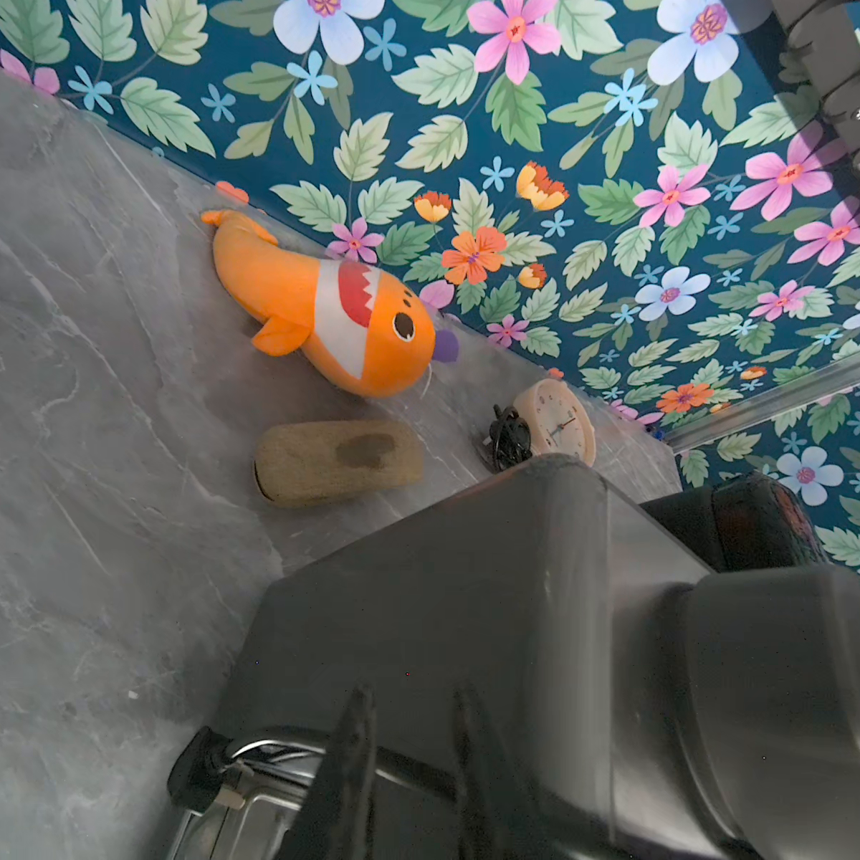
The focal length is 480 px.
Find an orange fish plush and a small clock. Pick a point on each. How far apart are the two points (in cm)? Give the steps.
Orange fish plush: pixel (333, 309), depth ≈ 38.6 cm
Small clock: pixel (553, 413), depth ≈ 62.6 cm
Gap across the image ≈ 25.2 cm
Depth gap = 62.6 - 38.6 = 24.0 cm
Distance = sqrt(gap across the image^2 + depth gap^2) = sqrt(25.2^2 + 24.0^2) = 34.8 cm
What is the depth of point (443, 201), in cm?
50.5
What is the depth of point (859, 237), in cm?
55.3
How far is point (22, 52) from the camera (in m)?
0.378
